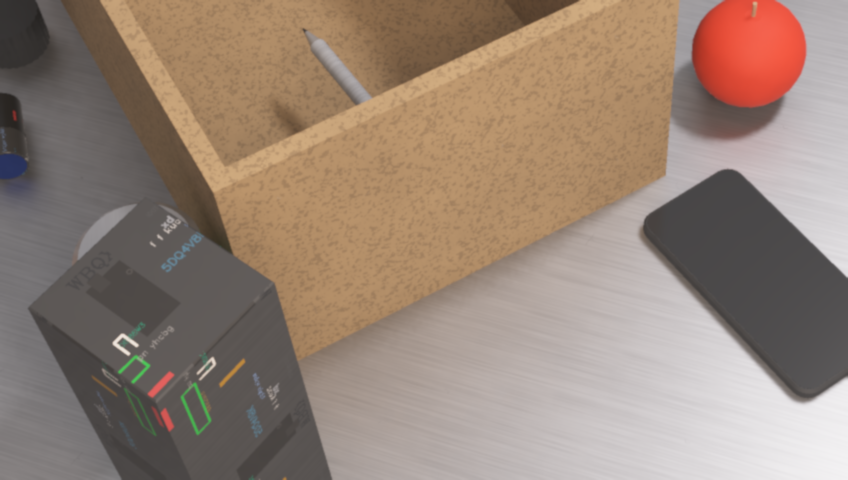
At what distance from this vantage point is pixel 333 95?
968 millimetres

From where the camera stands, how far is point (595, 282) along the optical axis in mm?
877

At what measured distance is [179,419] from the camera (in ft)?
2.07

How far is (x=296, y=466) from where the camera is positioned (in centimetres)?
74.6

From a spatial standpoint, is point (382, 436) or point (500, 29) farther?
point (500, 29)

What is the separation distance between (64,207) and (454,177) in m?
0.27

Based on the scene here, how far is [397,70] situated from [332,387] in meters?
0.23

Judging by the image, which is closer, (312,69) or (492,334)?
(492,334)

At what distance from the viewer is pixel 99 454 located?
840 mm

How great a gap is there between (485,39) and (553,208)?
0.509ft

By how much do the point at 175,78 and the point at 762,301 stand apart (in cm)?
39.5

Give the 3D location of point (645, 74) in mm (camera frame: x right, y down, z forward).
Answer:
(119, -89, 827)

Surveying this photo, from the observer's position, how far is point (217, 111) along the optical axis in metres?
0.97

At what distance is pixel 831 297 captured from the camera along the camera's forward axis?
0.85 meters

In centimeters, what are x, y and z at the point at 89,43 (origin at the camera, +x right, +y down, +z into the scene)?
(-21.2, -12.5, 98.1)

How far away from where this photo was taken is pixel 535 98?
2.602 ft

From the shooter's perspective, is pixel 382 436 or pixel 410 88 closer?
pixel 410 88

